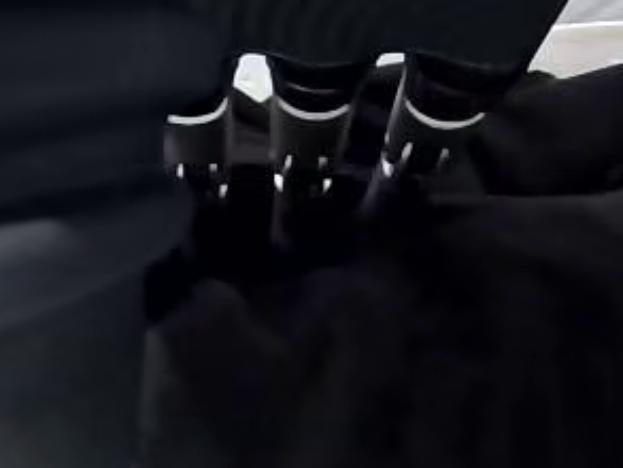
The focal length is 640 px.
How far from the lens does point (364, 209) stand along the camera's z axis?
147 millimetres

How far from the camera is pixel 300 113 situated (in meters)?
0.124

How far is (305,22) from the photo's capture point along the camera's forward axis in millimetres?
82

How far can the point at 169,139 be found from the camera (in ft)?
0.388

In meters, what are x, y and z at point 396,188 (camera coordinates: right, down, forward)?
(0.018, -0.009, 0.146)

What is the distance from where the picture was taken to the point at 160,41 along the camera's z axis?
2.19 inches

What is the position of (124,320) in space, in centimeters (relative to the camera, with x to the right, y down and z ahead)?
(-1.8, 0.8, 6.0)

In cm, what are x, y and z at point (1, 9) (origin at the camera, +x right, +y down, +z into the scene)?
(-2.0, -1.5, 4.3)

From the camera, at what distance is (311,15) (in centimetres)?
8.1

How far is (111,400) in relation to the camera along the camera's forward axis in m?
0.059

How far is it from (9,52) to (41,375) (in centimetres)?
2.6

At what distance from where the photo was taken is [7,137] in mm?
46

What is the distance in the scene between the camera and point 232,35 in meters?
0.077
